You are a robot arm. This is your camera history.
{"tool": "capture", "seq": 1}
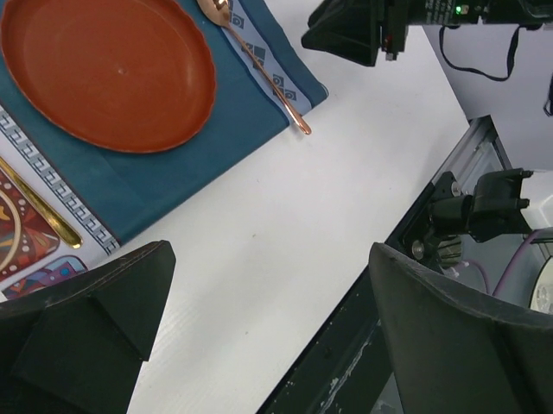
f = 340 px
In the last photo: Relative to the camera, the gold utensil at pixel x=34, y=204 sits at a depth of 26.6 cm.
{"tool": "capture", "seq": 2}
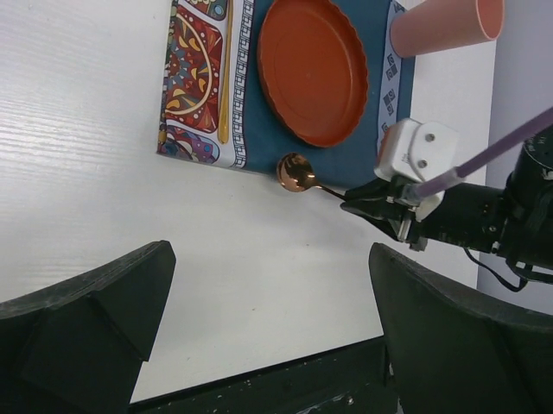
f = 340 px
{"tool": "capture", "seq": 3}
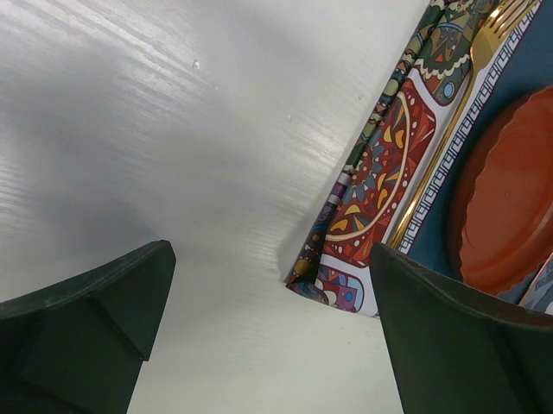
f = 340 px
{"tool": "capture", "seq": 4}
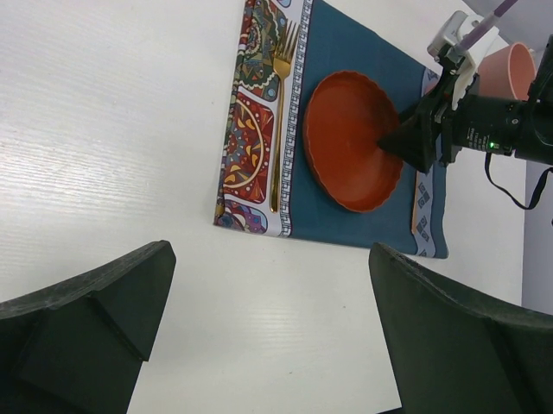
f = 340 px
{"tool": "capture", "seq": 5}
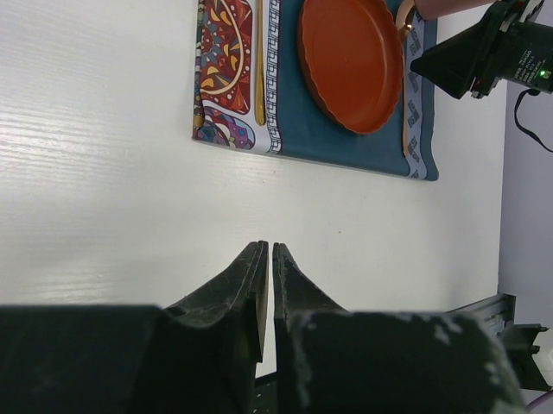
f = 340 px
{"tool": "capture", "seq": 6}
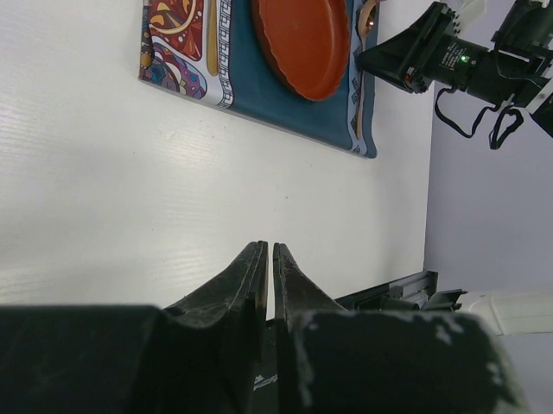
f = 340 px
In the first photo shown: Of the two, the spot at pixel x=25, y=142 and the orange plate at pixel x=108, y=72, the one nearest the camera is the spot at pixel x=25, y=142.
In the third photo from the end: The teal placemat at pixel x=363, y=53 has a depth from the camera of 45.5 cm.
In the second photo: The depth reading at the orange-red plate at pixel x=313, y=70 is 41.1 cm.
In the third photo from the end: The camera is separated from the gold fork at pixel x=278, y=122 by 37.2 cm.
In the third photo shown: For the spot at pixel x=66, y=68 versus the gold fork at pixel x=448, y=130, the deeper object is the gold fork at pixel x=448, y=130.
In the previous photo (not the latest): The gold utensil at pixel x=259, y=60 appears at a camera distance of 31.4 cm.
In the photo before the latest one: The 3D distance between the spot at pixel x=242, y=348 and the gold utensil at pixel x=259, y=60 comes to 29.0 cm.
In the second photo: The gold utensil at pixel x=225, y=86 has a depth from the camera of 33.6 cm.
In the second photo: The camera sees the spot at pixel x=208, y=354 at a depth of 34.7 cm.
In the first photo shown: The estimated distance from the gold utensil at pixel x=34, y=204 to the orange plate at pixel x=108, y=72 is 13.6 cm.
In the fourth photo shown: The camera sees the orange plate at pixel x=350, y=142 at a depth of 43.4 cm.
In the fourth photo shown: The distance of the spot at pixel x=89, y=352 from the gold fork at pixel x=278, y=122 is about 31.9 cm.
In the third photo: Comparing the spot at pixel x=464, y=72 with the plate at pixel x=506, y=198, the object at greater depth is the plate at pixel x=506, y=198.
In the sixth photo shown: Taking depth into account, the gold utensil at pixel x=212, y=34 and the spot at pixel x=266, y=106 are 8.5 cm apart.
